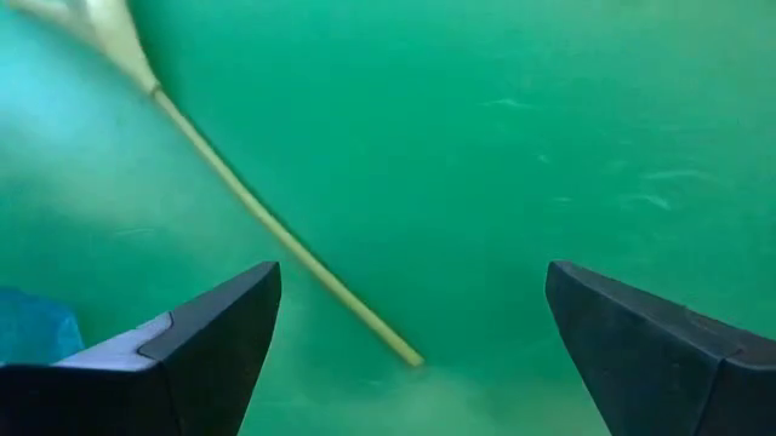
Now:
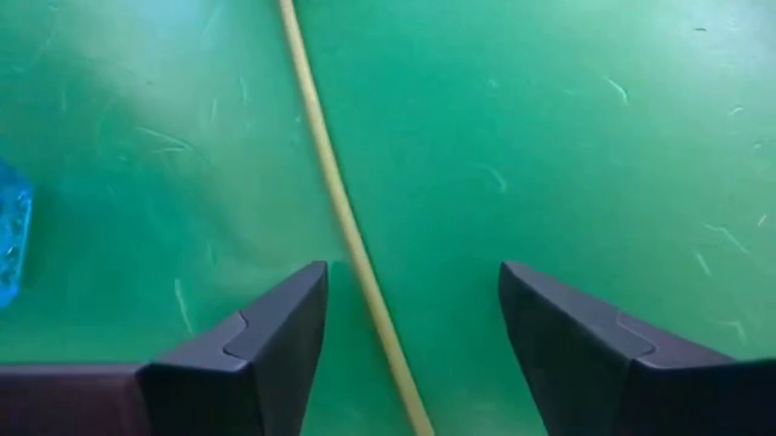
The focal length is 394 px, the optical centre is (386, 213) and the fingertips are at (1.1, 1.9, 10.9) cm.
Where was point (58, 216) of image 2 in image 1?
[94, 316]
